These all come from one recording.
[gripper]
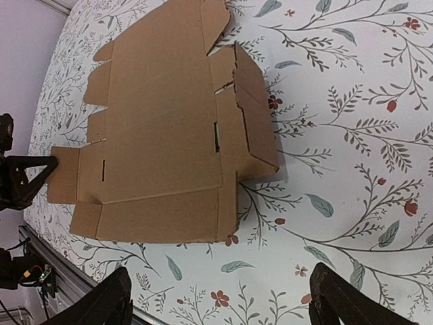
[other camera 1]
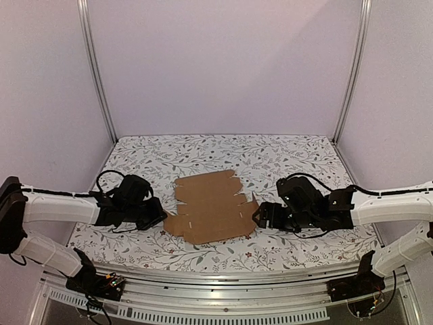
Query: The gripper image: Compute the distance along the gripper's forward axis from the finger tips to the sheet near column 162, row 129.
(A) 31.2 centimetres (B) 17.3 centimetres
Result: (B) 17.3 centimetres
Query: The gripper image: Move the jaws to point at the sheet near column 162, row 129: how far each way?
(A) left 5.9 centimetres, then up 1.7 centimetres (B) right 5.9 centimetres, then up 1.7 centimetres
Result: (A) left 5.9 centimetres, then up 1.7 centimetres
